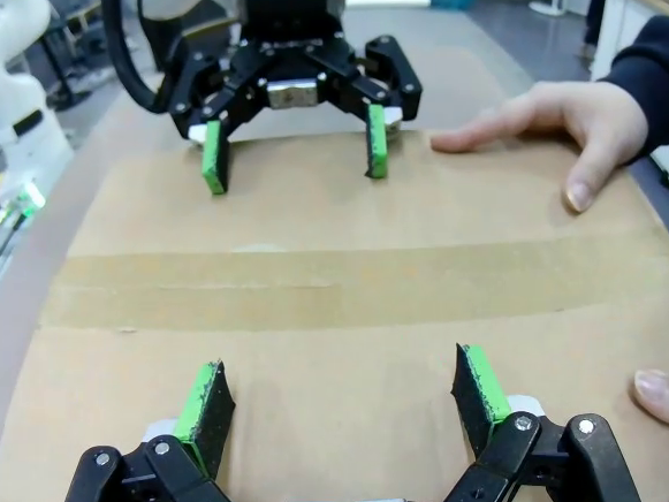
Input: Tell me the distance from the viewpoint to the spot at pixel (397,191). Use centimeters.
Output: 21.8 cm.
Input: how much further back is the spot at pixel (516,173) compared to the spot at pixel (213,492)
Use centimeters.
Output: 15.6 cm.
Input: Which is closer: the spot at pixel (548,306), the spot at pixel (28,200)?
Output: The spot at pixel (548,306).
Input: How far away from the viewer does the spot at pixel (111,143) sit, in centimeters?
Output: 50.3 cm.
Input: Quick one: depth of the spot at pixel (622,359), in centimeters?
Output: 13.4 cm.
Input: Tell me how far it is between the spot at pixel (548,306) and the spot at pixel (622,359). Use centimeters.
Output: 3.9 cm.
